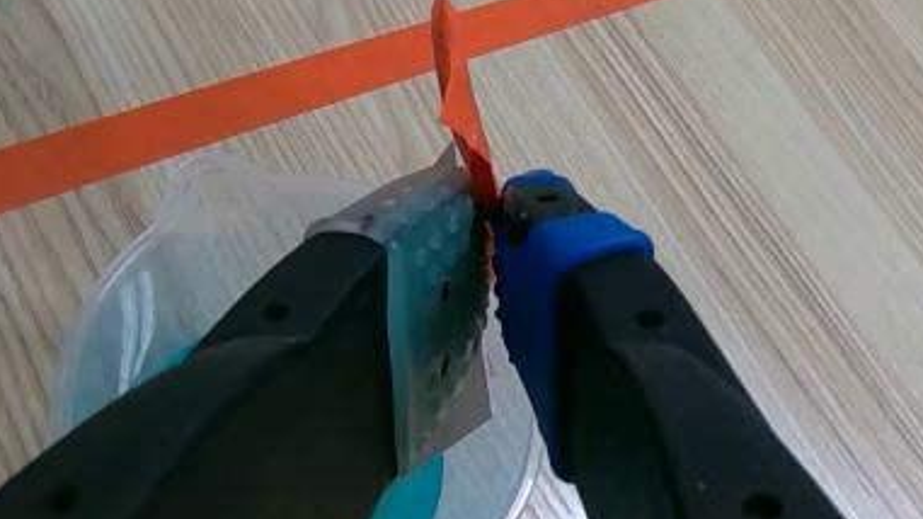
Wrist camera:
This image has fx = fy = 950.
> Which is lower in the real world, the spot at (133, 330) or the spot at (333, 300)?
The spot at (133, 330)
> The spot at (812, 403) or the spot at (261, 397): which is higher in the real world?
The spot at (261, 397)
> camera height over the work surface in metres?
0.272 m
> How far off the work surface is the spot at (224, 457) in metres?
0.193 m
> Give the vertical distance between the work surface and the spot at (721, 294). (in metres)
0.000 m
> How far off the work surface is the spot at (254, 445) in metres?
0.190 m
